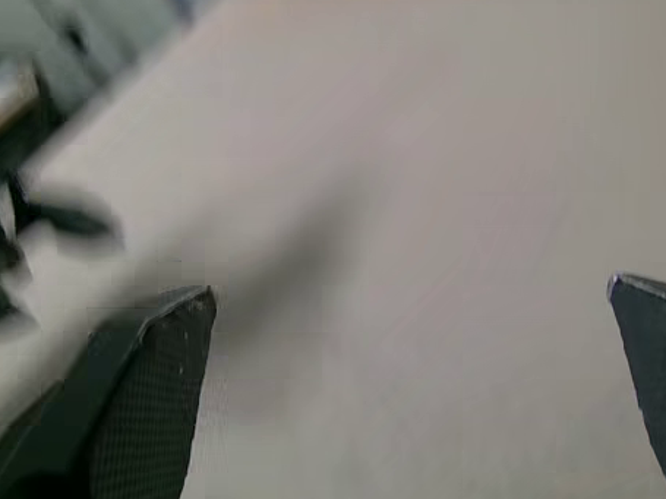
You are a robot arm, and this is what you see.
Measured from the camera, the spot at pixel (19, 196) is 32.7 cm away.
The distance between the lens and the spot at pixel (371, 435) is 23.5 cm.
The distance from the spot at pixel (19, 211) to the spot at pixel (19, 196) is 0.9 cm.
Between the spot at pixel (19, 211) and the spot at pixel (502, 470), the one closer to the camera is the spot at pixel (502, 470).
